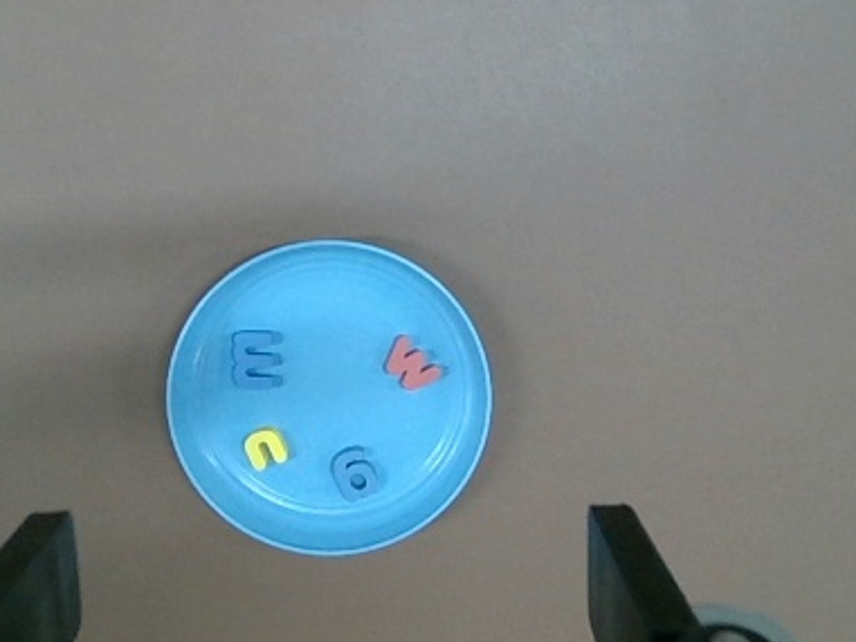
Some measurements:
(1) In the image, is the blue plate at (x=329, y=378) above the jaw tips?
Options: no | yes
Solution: yes
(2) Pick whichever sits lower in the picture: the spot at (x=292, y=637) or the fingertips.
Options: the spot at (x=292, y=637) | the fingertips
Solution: the spot at (x=292, y=637)
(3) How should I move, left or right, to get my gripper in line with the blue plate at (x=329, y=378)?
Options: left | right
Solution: left
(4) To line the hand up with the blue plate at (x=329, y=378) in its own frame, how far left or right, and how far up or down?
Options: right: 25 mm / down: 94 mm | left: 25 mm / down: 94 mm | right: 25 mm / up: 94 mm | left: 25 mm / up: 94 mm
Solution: left: 25 mm / down: 94 mm
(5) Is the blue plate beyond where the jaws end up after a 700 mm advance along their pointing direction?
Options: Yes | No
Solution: No
